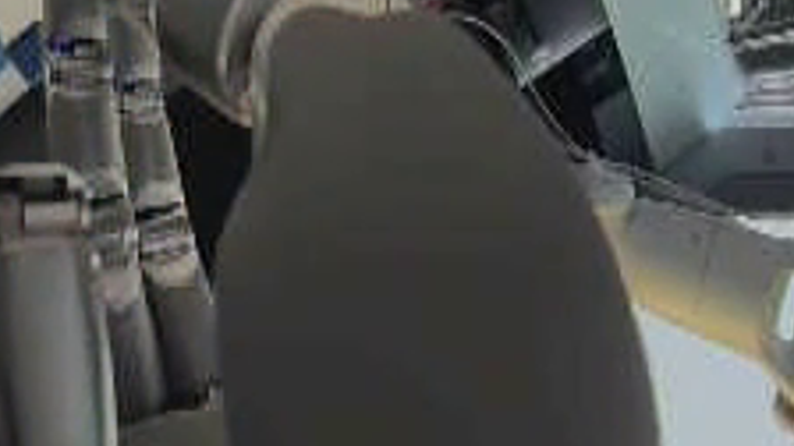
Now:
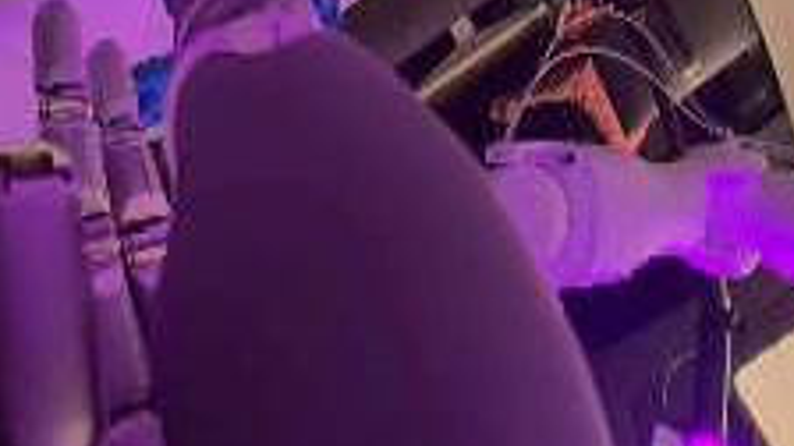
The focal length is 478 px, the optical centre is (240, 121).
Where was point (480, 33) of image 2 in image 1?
hidden
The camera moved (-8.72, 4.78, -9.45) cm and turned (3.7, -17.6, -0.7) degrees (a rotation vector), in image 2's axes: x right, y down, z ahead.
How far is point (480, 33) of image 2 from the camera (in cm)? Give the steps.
In image 1: hidden, so can't triangulate
Depth by eye ~ 159.0 cm
